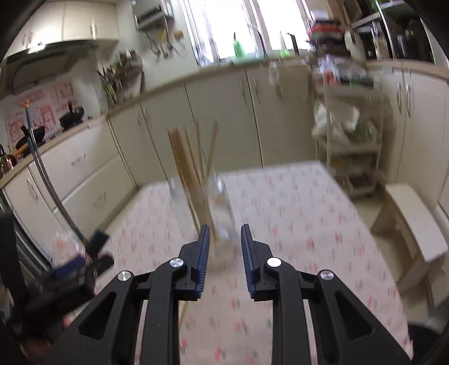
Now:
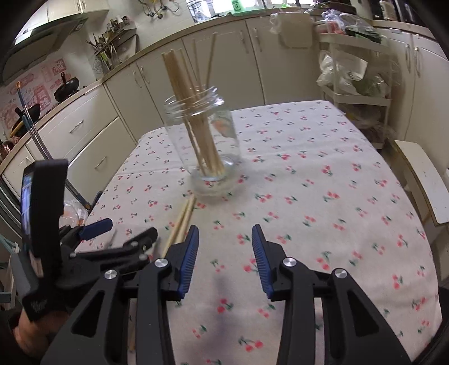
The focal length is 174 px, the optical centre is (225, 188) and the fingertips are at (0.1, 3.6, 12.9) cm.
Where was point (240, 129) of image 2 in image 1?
[236, 200]
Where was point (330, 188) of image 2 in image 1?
[312, 260]
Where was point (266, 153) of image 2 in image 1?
[258, 226]
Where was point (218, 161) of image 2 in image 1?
[216, 234]
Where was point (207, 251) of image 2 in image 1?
[206, 312]
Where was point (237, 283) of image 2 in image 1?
[230, 337]
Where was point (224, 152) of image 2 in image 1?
[221, 226]
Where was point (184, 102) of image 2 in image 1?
[188, 187]
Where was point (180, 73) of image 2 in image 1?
[185, 158]
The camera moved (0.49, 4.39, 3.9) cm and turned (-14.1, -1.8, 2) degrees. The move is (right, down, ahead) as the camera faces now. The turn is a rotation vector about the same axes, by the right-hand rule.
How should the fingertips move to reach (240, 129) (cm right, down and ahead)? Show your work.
Same point in image 1: (236, 200)
Lens distortion: too large to triangulate
Estimated depth: about 31.9 cm
Right of the camera: about 2.8 cm
Down from the camera: about -11.3 cm
Offset = (right, down, depth) - fingertips = (2.8, -11.3, 31.9) - (0.1, 3.6, 12.9) = (2.7, -14.9, 19.0) cm
Between the fingers? no
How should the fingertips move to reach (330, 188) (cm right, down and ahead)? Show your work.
Same point in image 1: (312, 260)
Lens distortion: too large to triangulate
Estimated depth: about 17.3 cm
Right of the camera: about 12.1 cm
Down from the camera: about 0.0 cm
Offset = (right, down, depth) - fingertips = (12.1, 0.0, 17.3) - (0.1, 3.6, 12.9) = (12.0, -3.6, 4.4) cm
Between the fingers? no
